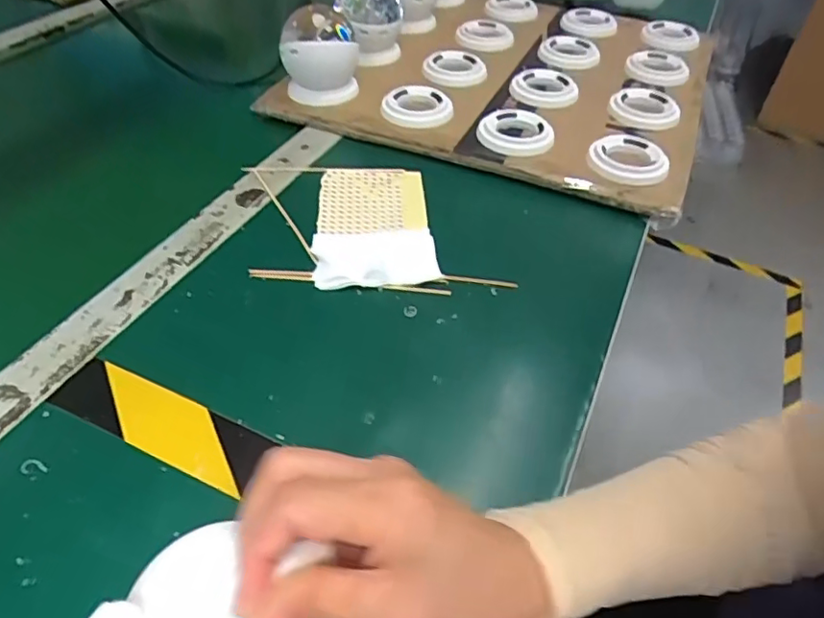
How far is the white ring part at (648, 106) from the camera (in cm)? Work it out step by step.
Opposite edges: (608, 104), (680, 114)
True size ~ 7.6 cm
Size in pixels = sqrt((680 - 608)**2 + (114 - 104)**2) = 73 px
Focal length ~ 580 px
Depth = focal length * true size / size in pixels = 580 * 7.6 / 73 = 60.4 cm
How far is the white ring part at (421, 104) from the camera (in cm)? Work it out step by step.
Opposite edges: (380, 107), (453, 107)
True size ~ 7.4 cm
Size in pixels = 453 - 380 = 73 px
Depth = focal length * true size / size in pixels = 580 * 7.4 / 73 = 58.8 cm
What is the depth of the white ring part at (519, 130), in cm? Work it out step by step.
Opposite edges: (475, 131), (554, 136)
True size ~ 7.6 cm
Size in pixels = sqrt((554 - 475)**2 + (136 - 131)**2) = 79 px
Depth = focal length * true size / size in pixels = 580 * 7.6 / 79 = 55.8 cm
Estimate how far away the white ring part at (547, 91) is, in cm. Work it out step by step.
Opposite edges: (509, 85), (578, 91)
True size ~ 7.6 cm
Size in pixels = sqrt((578 - 509)**2 + (91 - 85)**2) = 69 px
Depth = focal length * true size / size in pixels = 580 * 7.6 / 69 = 63.9 cm
